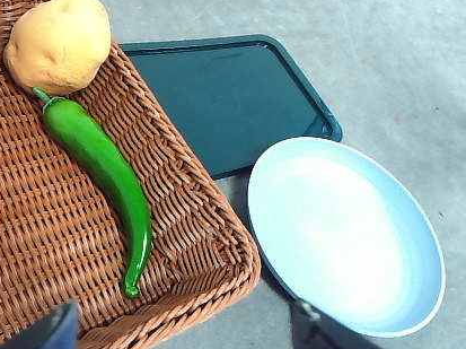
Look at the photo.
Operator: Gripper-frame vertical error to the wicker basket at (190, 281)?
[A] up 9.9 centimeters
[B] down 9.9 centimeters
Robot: B
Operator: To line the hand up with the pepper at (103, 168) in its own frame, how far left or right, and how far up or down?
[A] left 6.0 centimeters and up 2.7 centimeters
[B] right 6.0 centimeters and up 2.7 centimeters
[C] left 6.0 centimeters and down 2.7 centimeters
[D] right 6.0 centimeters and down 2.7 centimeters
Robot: C
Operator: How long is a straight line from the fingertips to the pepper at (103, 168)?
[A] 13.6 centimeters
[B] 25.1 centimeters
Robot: B
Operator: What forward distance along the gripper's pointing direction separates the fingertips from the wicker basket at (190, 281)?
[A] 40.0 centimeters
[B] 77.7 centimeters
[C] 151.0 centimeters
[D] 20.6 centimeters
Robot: D
